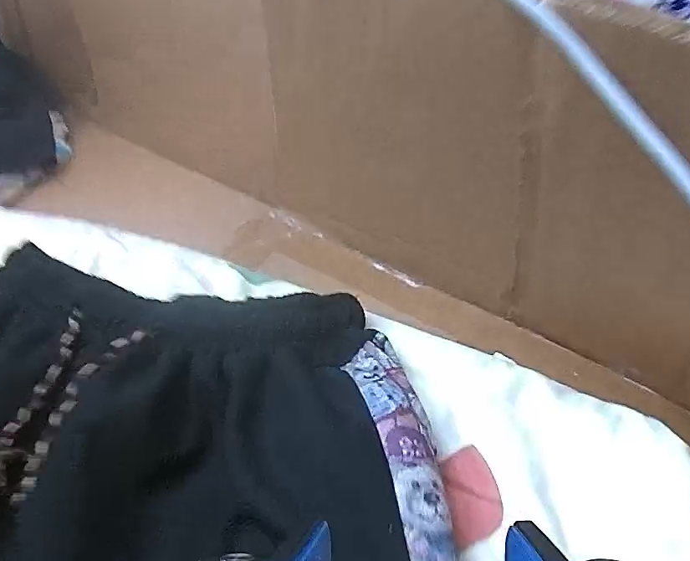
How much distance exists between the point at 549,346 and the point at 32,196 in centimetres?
50.2

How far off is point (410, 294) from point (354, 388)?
117mm

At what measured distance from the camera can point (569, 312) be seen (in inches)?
13.62

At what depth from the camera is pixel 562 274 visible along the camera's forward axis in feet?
1.095

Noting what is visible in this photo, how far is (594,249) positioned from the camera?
0.308m

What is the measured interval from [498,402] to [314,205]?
0.706ft

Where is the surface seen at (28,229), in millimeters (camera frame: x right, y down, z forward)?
(-272, -53, 485)

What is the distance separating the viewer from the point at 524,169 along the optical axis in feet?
1.027

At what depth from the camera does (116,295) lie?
38.3cm

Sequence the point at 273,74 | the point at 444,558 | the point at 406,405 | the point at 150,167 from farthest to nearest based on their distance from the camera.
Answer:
1. the point at 150,167
2. the point at 273,74
3. the point at 406,405
4. the point at 444,558

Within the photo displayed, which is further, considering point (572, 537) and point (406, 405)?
point (406, 405)

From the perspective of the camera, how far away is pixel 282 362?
1.074 feet

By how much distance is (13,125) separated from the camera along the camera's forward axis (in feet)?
1.946

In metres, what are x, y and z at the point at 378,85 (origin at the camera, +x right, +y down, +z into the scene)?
(0.017, -0.116, 0.357)

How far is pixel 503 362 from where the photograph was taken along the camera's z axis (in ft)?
1.120

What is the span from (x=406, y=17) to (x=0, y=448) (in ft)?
1.053

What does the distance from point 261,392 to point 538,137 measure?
19.1cm

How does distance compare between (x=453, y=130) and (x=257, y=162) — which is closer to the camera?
(x=453, y=130)

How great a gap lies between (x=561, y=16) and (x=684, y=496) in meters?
0.230

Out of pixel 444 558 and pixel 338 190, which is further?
pixel 338 190

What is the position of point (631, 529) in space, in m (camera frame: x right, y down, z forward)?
(0.134, 0.115, 0.253)

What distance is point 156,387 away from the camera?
320mm

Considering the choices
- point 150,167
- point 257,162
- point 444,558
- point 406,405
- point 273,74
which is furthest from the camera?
point 150,167
